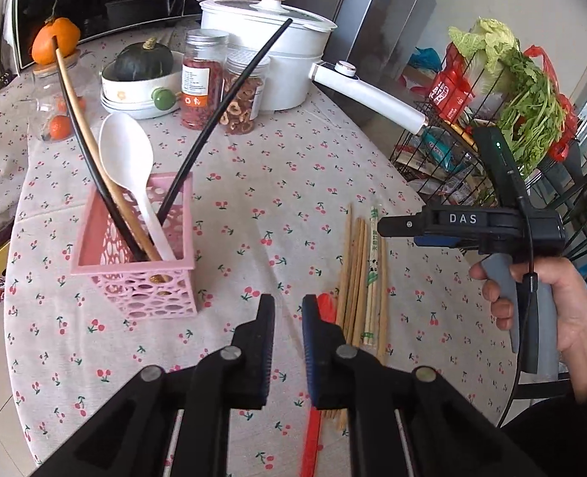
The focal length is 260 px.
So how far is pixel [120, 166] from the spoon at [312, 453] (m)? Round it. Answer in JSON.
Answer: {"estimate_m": 0.26}
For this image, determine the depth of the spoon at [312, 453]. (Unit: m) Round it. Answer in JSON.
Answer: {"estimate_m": 0.16}
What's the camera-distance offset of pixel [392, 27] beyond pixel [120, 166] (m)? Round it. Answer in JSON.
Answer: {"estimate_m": 0.44}
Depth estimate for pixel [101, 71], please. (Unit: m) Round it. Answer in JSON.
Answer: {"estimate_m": 0.34}
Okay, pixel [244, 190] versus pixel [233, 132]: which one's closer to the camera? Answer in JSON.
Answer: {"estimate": "pixel [244, 190]"}
